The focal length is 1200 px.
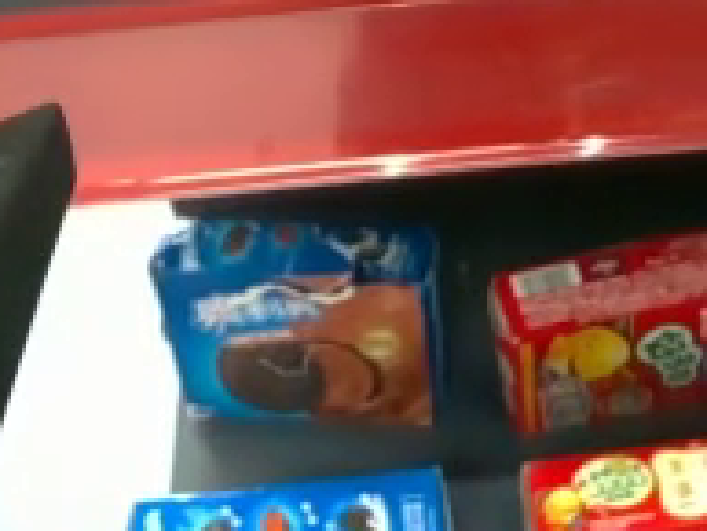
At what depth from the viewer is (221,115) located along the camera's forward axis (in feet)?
0.799

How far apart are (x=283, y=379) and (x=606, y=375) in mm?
162

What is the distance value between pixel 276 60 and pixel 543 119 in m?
0.055

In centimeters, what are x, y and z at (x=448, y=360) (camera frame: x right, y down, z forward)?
(5.2, 5.0, 63.3)

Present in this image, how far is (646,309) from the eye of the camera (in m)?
0.555

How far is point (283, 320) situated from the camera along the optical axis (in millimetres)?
590

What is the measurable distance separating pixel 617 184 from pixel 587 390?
113mm

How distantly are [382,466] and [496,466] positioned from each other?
5.8 cm

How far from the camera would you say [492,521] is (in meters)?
0.572

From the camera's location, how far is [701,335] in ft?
1.879

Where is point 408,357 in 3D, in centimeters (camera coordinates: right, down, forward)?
(2.9, 4.5, 59.9)

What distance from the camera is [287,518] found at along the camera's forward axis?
510mm

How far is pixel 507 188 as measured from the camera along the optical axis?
0.636 m

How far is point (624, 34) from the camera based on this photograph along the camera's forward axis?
0.230m

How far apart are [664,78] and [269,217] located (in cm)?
38.5

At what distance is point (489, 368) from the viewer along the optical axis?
0.628 meters

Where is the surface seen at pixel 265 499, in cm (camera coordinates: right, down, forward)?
(-3.6, 9.9, 51.5)
